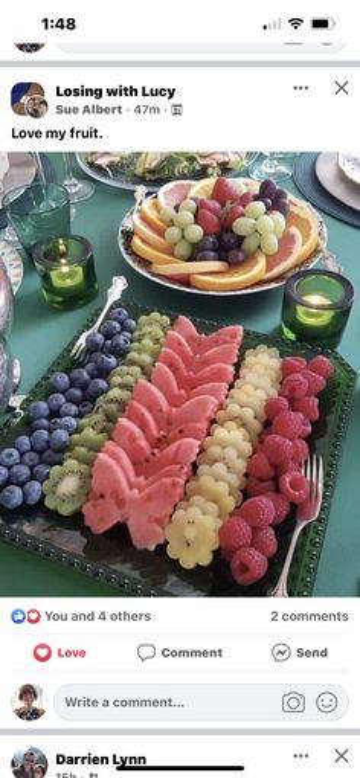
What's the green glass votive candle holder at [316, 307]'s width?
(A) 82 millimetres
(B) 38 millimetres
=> (A)
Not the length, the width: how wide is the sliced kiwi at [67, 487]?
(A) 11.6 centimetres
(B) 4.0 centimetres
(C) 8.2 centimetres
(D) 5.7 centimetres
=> (B)
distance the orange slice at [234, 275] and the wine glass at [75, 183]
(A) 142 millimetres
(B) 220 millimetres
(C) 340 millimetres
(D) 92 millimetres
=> (C)
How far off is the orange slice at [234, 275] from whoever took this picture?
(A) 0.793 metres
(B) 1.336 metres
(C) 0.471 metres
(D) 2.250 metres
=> (B)
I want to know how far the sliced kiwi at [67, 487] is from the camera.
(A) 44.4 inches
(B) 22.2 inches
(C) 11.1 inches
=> (A)
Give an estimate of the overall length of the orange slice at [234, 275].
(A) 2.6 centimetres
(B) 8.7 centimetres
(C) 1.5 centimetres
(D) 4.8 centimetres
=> (B)
